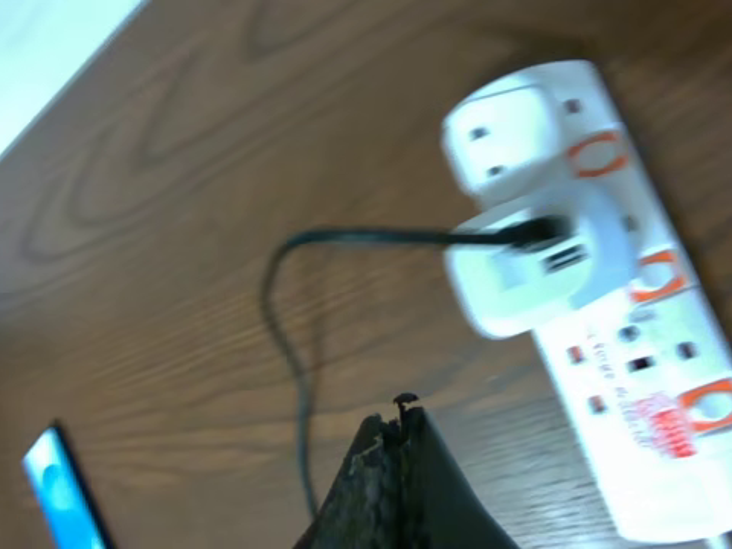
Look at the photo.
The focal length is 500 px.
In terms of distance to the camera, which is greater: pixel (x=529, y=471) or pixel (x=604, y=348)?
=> pixel (x=529, y=471)
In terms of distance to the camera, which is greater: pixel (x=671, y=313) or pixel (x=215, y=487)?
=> pixel (x=215, y=487)
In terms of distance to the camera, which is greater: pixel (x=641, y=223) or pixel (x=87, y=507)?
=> pixel (x=87, y=507)
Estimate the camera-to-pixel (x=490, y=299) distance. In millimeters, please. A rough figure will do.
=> 192 millimetres
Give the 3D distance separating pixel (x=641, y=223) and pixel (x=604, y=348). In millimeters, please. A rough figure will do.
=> 53 millimetres
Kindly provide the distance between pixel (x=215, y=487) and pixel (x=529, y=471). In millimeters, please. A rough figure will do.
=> 235 millimetres
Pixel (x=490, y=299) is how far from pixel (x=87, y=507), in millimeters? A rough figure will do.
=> 444 millimetres
